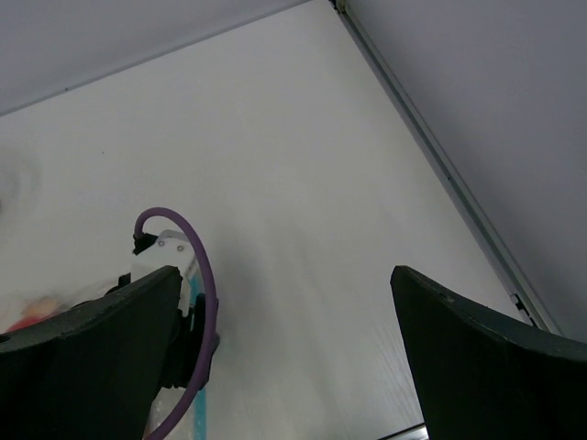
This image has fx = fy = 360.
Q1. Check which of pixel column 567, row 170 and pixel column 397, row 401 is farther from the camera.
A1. Pixel column 397, row 401

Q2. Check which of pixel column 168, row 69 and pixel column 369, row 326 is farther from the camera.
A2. Pixel column 168, row 69

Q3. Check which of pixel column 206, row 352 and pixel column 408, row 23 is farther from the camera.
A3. Pixel column 408, row 23

